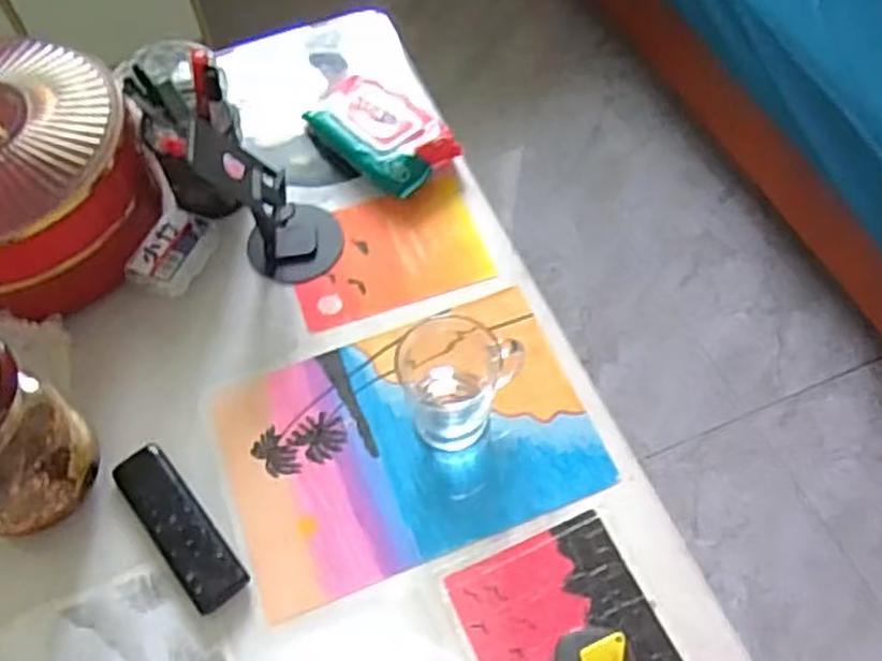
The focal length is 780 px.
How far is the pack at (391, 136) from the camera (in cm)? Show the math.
Opposite edges: (331, 85), (444, 165)
Actual size across the line of sight ≈ 14.5 cm
Size in the image = √((444 - 331)² + (165 - 85)²) = 138 px
Depth = focal length × actual size / size in the image = 780 × 14.5 / 138 = 82.0 cm
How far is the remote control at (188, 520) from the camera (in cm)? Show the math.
Opposite edges: (131, 453), (229, 600)
Actual size across the line of sight ≈ 14.1 cm
Size in the image = √((229 - 131)² + (600 - 453)²) = 177 px
Depth = focal length × actual size / size in the image = 780 × 14.1 / 177 = 62.1 cm
